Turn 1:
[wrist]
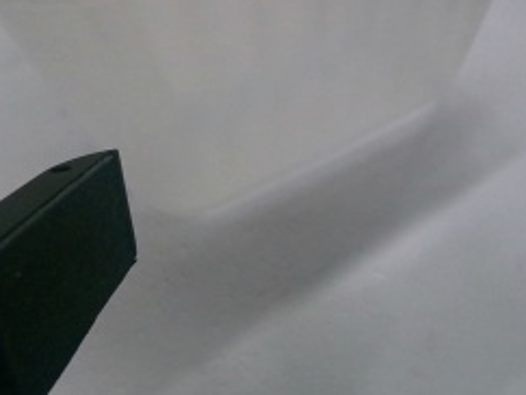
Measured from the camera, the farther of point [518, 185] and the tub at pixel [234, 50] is point [518, 185].
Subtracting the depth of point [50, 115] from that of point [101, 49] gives -0.100 meters.
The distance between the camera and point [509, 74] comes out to 0.187 meters.
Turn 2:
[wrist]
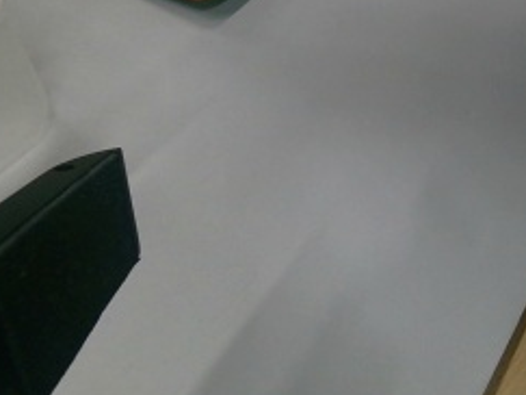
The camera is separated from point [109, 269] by 0.089 meters.
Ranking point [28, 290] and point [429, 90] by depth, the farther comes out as point [429, 90].
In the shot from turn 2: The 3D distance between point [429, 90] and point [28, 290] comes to 0.169 meters.
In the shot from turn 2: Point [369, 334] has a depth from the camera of 0.140 meters.
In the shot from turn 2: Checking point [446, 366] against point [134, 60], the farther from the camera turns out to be point [134, 60].
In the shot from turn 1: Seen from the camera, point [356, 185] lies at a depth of 0.165 meters.
